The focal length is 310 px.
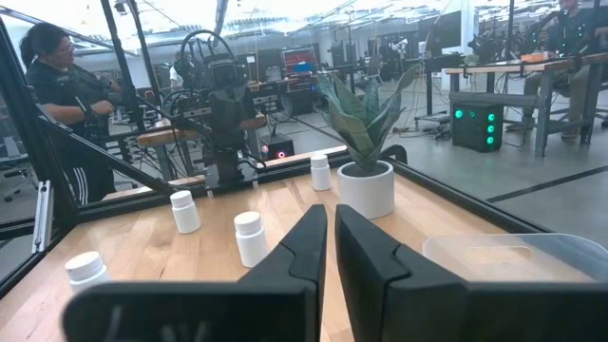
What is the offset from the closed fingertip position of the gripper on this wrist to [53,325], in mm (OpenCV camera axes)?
(-314, 169, 261)

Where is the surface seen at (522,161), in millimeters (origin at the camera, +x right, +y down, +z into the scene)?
(2097, -82, 2923)

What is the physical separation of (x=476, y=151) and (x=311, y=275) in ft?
12.609

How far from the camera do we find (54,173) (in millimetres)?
633

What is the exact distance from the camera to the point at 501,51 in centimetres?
338.5

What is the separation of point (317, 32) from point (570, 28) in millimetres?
2889

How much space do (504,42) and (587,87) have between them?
0.901 m

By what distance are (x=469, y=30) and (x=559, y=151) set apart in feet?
5.516

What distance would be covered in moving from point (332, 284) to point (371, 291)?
0.328 meters

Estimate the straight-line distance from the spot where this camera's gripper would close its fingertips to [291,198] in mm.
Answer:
538

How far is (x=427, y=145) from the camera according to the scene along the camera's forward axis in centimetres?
379.0

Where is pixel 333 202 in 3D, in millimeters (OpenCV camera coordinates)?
(59, 62, 591)

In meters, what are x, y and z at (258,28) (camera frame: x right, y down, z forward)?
(-0.630, -2.019, 4.343)

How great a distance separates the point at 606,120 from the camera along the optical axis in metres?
3.327

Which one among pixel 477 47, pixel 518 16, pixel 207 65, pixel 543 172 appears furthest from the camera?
pixel 477 47

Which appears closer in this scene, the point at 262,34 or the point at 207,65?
the point at 207,65

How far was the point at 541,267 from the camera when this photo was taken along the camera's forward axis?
0.347 meters

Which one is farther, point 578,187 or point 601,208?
point 578,187

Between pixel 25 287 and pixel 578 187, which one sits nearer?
pixel 25 287

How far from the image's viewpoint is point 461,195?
511mm

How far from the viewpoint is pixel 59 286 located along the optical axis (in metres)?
0.449

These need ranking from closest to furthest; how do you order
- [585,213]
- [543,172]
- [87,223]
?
[87,223], [585,213], [543,172]

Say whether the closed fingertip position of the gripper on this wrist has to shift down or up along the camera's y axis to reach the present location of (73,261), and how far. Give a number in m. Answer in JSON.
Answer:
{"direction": "down", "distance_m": 0.092}

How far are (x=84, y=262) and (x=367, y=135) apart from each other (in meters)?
0.409

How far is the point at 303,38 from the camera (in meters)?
4.464

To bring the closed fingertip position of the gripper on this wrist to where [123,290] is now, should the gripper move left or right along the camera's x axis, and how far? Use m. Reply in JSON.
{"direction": "left", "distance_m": 0.031}

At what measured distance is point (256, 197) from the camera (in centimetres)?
67.0
